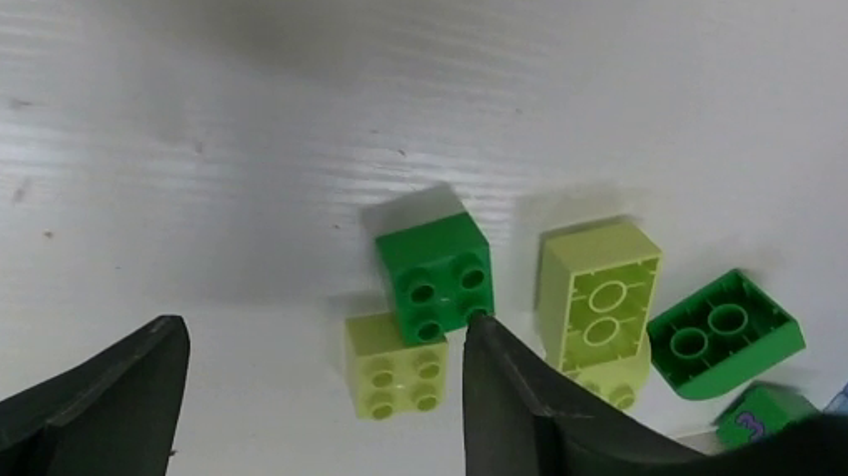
**Trimming the picture from its right side, which would disappear sooner: the pale yellow-green brick seen at (598, 271) or the green brick seen at (726, 331)?**
The green brick

**In the camera's view, which way would the pale yellow-green brick seen at (598, 271) need to slide to line up with the green brick seen at (726, 331): left or right?**
Right

